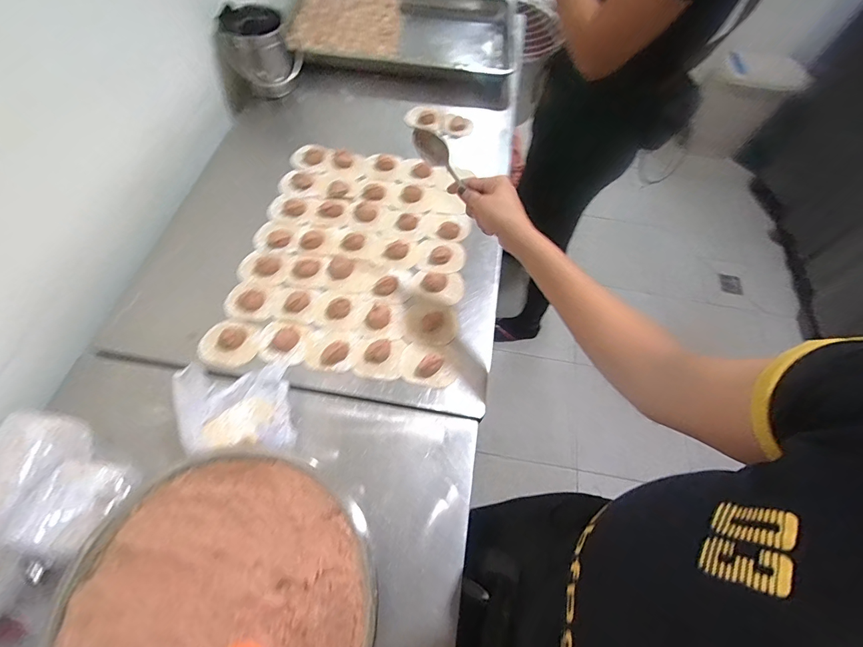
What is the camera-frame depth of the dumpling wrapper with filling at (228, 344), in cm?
59.0
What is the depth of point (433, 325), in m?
0.622
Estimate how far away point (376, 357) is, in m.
0.585
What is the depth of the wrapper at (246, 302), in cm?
63.4
